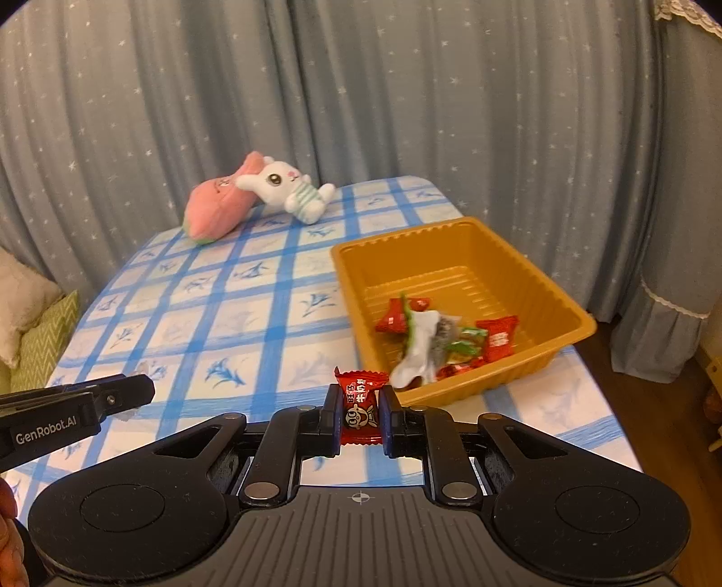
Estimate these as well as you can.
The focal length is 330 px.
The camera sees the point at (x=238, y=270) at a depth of 56.7 cm.
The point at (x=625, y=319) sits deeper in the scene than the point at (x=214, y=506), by 100.9 cm.
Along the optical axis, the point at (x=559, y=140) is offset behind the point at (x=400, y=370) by 54.2 cm.
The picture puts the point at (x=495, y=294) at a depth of 40.4 cm.
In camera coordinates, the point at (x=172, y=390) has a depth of 36.7 cm.
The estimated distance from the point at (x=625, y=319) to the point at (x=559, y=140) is 76.0 cm.
